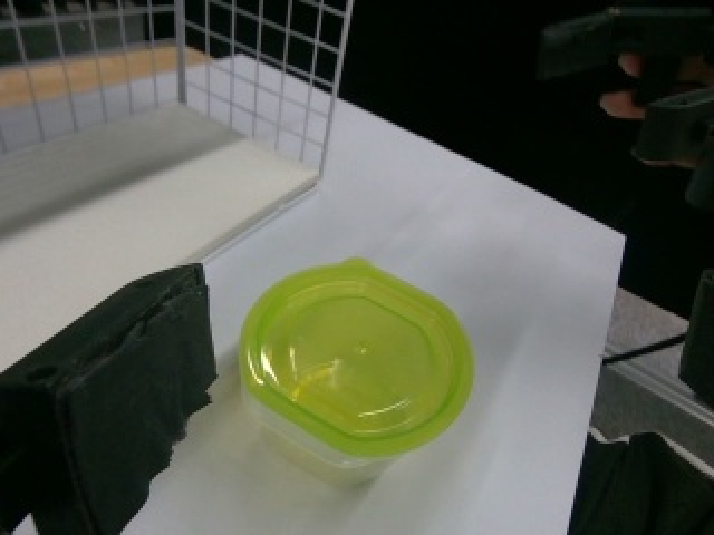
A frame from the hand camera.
depth check: the container at pixel column 358, row 362 beyond pixel column 351, row 201? Reply YES or NO. Answer: NO
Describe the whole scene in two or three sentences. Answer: A round plastic tub with a see-through lime-green lid sits on a white tabletop. Behind it to the left is a white wire rack with a flat white base, and dark gripper parts show at the left and right edges. The background is mostly dark, with what look like someone's fingers near some black equipment at the upper right.
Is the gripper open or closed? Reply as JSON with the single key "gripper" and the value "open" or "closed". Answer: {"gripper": "open"}
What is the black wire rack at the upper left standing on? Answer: The wire rack is white, not black, and it stands on the white tabletop.
Measure how far pixel column 351, row 201 and the container at pixel column 358, row 362 are from each other. In millimeters, please. Digits only. Answer: 226
Which object has the greater depth, pixel column 416, row 166 or pixel column 166, row 480? Answer: pixel column 416, row 166
I want the one farther from the camera, pixel column 500, row 268 or pixel column 50, row 186. Answer: pixel column 500, row 268
